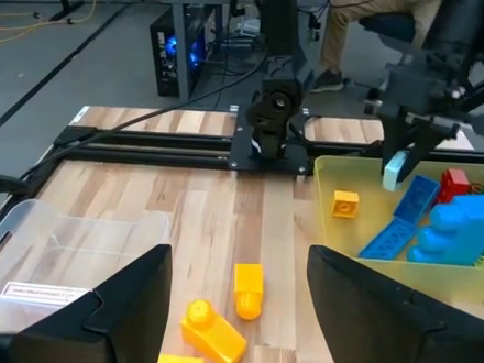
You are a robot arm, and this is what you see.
If the gripper were to line up with the yellow block at <210, 333>, would it shift left or right?
Answer:
left
How far must the fingertips go to be at the pale blue block at <393, 166>? In m, please. Just the number.
Answer:
0.390
Based on the hand-eye camera, up or down to aim at the yellow block at <210, 333>?
Answer:
down
